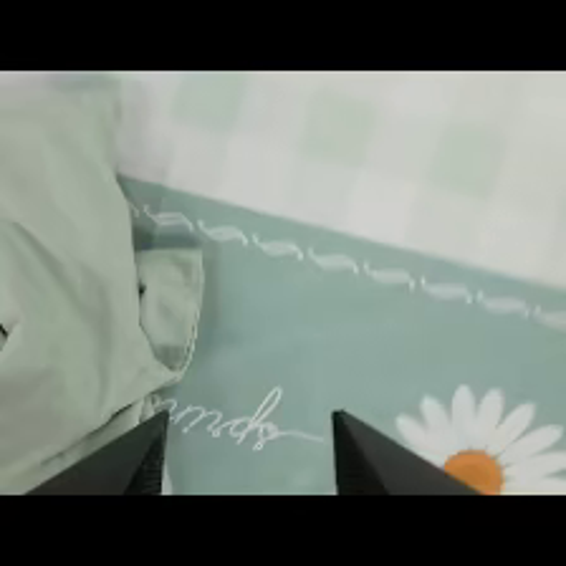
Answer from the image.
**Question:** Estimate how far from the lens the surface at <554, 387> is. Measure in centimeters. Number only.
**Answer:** 35.0

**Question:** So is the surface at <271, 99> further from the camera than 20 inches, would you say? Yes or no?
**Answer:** No

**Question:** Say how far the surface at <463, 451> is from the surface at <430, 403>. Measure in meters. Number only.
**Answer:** 0.036

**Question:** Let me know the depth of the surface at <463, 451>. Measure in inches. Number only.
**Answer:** 14.2

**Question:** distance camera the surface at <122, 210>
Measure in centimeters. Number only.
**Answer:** 35.0

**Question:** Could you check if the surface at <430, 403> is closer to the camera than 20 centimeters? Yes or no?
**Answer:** No

